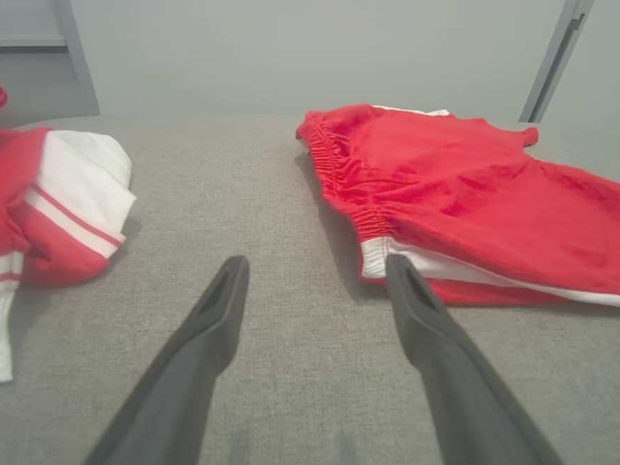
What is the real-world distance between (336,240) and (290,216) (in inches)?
1.68

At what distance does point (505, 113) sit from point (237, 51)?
616 mm

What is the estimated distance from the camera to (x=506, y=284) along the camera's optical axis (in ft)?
0.654

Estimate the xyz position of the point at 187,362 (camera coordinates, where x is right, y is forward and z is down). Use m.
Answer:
(-0.025, 0.070, 0.026)

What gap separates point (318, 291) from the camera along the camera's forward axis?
0.684 feet

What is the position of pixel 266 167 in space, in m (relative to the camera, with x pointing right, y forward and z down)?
(-0.040, 0.319, -0.060)

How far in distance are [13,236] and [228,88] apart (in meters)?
0.636

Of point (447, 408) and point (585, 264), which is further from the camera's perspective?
point (585, 264)

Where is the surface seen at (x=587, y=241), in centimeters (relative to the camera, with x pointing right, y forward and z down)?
(20.2, 24.0, 0.7)

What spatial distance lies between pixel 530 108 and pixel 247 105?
0.663 metres

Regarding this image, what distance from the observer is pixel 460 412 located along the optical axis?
60 mm

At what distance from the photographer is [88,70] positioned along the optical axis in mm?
687

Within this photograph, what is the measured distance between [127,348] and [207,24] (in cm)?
65.9

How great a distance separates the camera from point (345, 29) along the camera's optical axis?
2.194 feet

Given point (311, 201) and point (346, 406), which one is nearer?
point (346, 406)

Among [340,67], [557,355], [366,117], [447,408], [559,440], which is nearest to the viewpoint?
[447,408]

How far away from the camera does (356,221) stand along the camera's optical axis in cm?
18.8

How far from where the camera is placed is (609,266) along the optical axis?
0.733 feet

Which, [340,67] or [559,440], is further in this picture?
[340,67]

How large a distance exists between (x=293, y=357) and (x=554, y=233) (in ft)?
0.681

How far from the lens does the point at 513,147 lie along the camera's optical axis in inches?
14.10

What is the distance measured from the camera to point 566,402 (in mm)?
167

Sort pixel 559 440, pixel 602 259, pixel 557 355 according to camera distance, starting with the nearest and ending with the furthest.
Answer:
1. pixel 559 440
2. pixel 557 355
3. pixel 602 259
